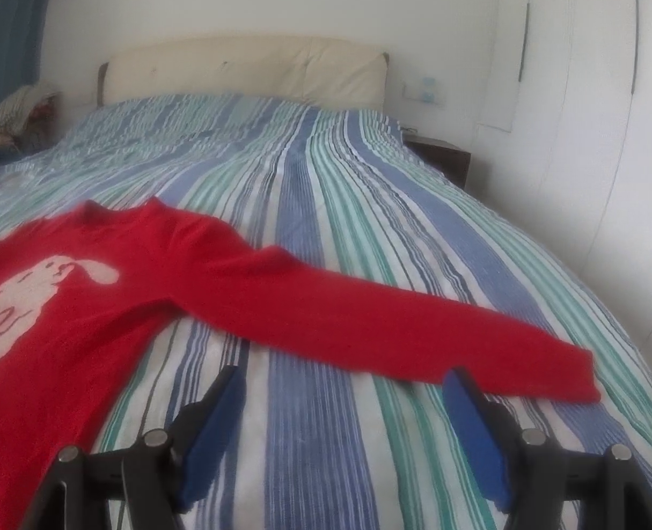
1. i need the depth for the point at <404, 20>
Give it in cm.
Somewhere near 144.9 cm.
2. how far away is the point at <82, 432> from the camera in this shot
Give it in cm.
Around 13.6 cm.
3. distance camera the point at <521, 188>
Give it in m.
That's 1.318 m.
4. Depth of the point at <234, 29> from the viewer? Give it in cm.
Roughly 144.6 cm.
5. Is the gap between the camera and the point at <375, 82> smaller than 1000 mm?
No
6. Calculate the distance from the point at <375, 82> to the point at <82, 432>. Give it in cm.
174.9 cm
